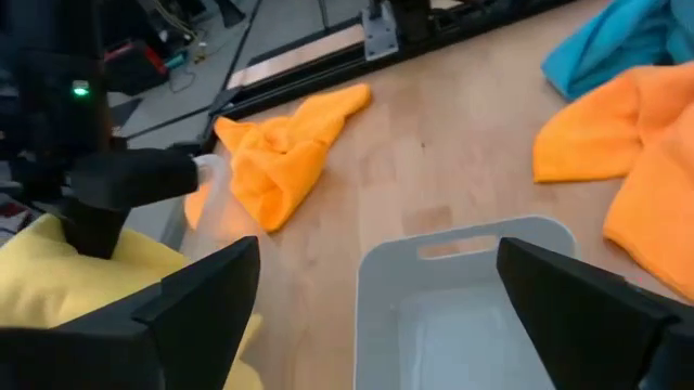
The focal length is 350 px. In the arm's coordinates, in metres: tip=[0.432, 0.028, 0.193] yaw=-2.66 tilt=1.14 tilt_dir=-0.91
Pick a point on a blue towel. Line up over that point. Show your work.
Blue towel: pixel (637, 34)
Spot straight below the gripper: below the image
Gap right in the image ≈ 0.233 m
Gap up in the image ≈ 0.283 m
Image right, in the arm's axes = (cos(yaw), sin(yaw)) = (cos(-2.66), sin(-2.66)) = (-0.886, -0.463)
Image up, in the arm's axes = (-sin(yaw), cos(yaw)) = (0.463, -0.886)
Move = gap right · image right + gap up · image up = 0.233 · (-0.886, -0.463) + 0.283 · (0.463, -0.886) = (-0.075, -0.359) m
Target = tip + move = (0.432, 0.028) + (-0.075, -0.359) = (0.357, -0.331) m
Length of the move = √((-0.075)² + (-0.359)²) = 0.367 m
Already lined up (within 0.02 m)? 0.367 ≥ 0.02, so no
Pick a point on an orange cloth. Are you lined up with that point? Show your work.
Orange cloth: pixel (620, 134)
Spot straight below the gripper: below the image
Gap right in the image ≈ 0.181 m
Gap up in the image ≈ 0.193 m
Image right, in the arm's axes = (cos(yaw), sin(yaw)) = (cos(-2.66), sin(-2.66)) = (-0.886, -0.463)
Image up, in the arm's axes = (-sin(yaw), cos(yaw)) = (0.463, -0.886)
Move = gap right · image right + gap up · image up = 0.181 · (-0.886, -0.463) + 0.193 · (0.463, -0.886) = (-0.071, -0.255) m
Target = tip + move = (0.432, 0.028) + (-0.071, -0.255) = (0.361, -0.227) m
Length of the move = √((-0.071)² + (-0.255)²) = 0.265 m
Lined up (within 0.02 m)? 0.265 ≥ 0.02, so no
